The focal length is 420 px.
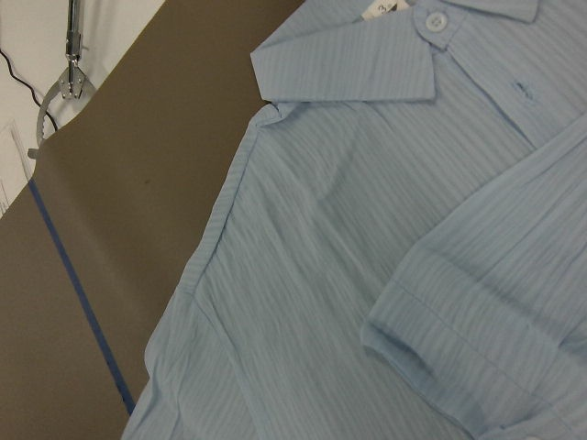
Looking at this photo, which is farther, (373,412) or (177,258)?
(177,258)

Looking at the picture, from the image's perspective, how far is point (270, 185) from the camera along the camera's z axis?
12.51 inches

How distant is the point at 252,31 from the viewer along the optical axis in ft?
1.128

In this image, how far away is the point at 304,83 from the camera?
1.027 ft

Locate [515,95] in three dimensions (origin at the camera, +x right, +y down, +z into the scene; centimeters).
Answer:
(12.7, -7.1, 24.4)

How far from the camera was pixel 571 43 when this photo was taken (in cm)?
23.3

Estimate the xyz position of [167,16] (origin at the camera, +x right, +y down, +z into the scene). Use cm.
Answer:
(-11.8, -18.8, 39.3)

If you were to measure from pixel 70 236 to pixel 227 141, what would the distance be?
21.1 centimetres

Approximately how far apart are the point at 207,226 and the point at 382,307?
0.158 metres

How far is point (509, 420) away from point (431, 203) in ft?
0.415

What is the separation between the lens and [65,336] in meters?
0.421

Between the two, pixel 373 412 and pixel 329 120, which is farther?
pixel 329 120

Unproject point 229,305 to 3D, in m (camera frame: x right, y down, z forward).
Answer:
(-0.050, 0.067, 0.328)

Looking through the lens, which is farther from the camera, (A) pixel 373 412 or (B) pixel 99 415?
(B) pixel 99 415

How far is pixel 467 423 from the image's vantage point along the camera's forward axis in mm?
236

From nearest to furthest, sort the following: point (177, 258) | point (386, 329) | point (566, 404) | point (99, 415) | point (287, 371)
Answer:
point (566, 404) < point (386, 329) < point (287, 371) < point (177, 258) < point (99, 415)

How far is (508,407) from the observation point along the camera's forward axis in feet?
0.748

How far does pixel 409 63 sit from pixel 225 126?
0.152 meters

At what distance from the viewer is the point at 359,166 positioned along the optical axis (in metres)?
0.287

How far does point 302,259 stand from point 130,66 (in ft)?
0.880

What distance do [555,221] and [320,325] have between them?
153mm

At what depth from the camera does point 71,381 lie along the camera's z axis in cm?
41.1

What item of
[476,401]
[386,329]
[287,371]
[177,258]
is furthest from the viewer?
[177,258]
